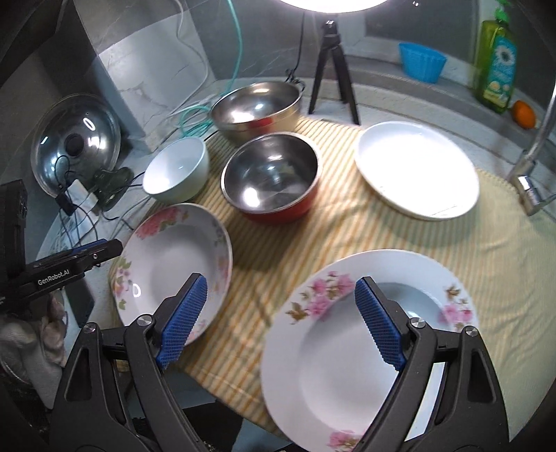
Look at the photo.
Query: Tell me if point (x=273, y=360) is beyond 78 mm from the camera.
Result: Yes.
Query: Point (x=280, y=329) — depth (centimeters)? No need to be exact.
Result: 16 cm.
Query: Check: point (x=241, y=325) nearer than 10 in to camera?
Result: Yes.
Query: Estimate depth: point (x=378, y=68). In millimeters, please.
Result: 349 mm.
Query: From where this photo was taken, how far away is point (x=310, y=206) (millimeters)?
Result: 224 mm.
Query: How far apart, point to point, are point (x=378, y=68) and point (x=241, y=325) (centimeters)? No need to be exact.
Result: 53 cm.
